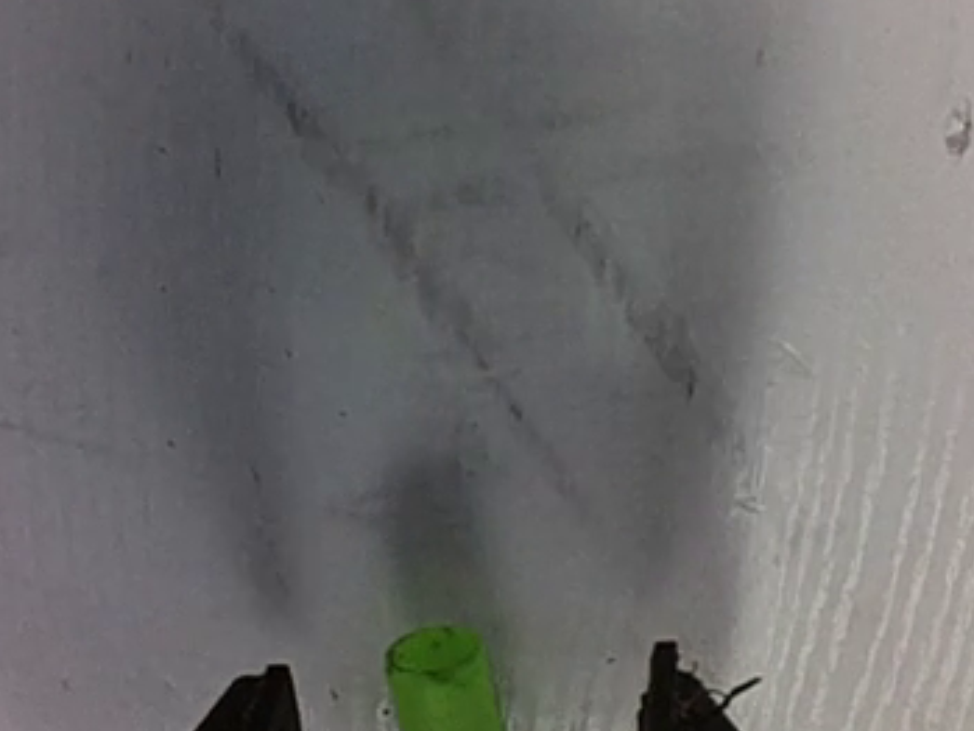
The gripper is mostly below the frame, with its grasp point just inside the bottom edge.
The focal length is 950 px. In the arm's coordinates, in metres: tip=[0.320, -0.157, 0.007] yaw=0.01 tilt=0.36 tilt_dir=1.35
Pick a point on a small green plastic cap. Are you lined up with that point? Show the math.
Small green plastic cap: at (439, 679)
Where the gripper would land: (478, 709)
Gap right in the picture ≈ -0.004 m
Gap up in the picture ≈ 0.004 m
Picture right, in the arm's axes = (cos(yaw), sin(yaw)) = (cos(0.01), sin(0.01)) = (1.000, 0.010)
Picture up, in the arm's axes = (-sin(yaw), cos(yaw)) = (-0.010, 1.000)
Move = gap right × picture right + gap up × picture up = -0.004 × (1.000, 0.010) + 0.004 × (-0.010, 1.000) = (-0.004, 0.004) m
Target = tip + move = (0.320, -0.157) + (-0.004, 0.004) = (0.316, -0.153) m
Distance to move = √((-0.004)² + 0.004²) = 0.006 m
Lined up (within 0.02 m)? 0.006 < 0.02, so yes
